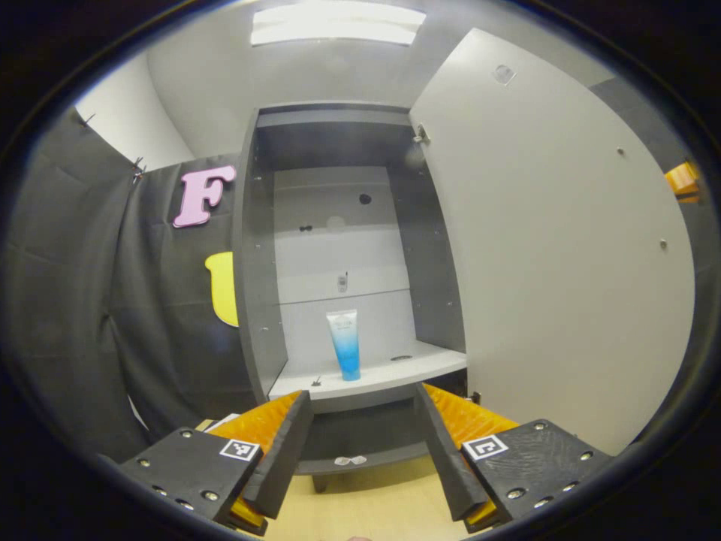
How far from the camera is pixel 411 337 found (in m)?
0.68

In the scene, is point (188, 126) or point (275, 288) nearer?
point (275, 288)

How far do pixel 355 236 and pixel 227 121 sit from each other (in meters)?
2.45

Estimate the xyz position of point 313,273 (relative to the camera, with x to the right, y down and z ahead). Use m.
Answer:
(-0.135, 0.011, 0.678)

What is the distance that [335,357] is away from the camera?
62.4 cm

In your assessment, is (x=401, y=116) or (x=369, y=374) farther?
(x=401, y=116)

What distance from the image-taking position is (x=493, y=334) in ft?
1.05

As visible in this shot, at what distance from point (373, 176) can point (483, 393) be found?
805mm

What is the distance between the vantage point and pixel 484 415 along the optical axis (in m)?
0.09

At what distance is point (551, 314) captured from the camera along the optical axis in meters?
0.21

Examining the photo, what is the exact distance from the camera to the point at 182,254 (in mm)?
834

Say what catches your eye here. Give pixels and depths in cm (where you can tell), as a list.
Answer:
- wooden table [369, 503]
- grey cabinet [257, 300]: 40.9 cm

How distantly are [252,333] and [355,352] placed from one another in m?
0.18

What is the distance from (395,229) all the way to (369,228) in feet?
0.29

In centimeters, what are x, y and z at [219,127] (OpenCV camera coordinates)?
(-154.6, -179.6, 183.9)

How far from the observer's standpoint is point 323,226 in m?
0.72

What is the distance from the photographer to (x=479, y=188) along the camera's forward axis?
329 millimetres

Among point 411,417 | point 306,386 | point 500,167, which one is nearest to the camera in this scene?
point 500,167
